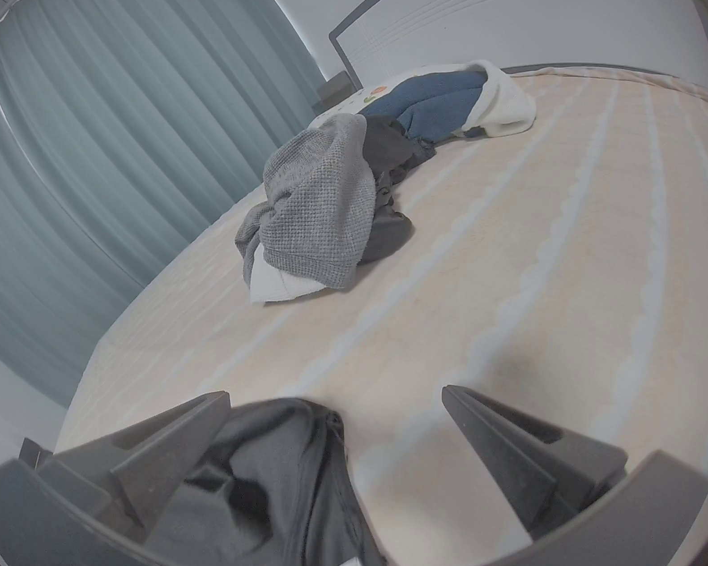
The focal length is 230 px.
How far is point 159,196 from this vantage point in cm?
96.0

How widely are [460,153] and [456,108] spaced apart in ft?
0.207

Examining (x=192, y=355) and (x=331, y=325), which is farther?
(x=192, y=355)

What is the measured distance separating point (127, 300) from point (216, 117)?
4.045ft

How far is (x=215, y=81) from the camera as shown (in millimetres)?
864

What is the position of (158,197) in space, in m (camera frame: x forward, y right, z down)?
(0.963, -1.065, -0.468)

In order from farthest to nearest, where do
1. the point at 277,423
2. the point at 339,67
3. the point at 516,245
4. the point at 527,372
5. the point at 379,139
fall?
the point at 339,67 → the point at 379,139 → the point at 516,245 → the point at 277,423 → the point at 527,372

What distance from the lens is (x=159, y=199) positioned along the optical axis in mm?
970

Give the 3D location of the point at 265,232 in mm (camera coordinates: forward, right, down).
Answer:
(180, -73, -42)

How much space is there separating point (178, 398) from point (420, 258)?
0.296m

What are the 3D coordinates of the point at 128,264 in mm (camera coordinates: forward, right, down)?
(989, -1323, -104)

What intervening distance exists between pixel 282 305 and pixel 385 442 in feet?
0.545

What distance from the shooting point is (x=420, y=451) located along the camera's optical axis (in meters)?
0.101

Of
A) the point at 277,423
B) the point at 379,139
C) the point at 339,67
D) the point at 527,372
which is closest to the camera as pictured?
the point at 527,372

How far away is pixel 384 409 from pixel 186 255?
938mm

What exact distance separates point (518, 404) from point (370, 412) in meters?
0.079

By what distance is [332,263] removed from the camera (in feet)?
0.591

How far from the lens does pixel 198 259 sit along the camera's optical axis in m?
0.588

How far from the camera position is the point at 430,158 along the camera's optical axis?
314mm

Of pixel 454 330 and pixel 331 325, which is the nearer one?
pixel 454 330

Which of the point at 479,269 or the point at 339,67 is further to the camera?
the point at 339,67

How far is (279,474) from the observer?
0.105 m

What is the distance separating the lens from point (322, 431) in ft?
0.382
